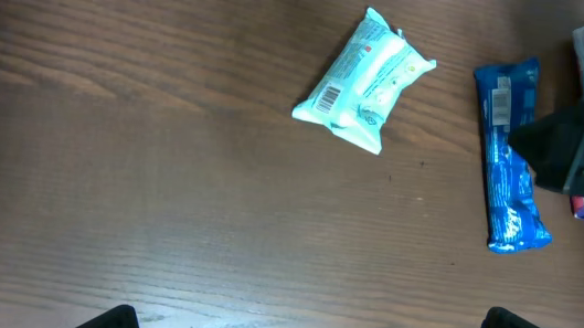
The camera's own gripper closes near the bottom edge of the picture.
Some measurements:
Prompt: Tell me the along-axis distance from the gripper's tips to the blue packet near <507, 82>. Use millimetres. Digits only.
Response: 298

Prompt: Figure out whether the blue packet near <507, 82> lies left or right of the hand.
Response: right

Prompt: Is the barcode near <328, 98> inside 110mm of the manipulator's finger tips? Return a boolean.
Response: false

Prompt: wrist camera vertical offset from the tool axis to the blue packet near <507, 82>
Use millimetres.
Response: 22 up

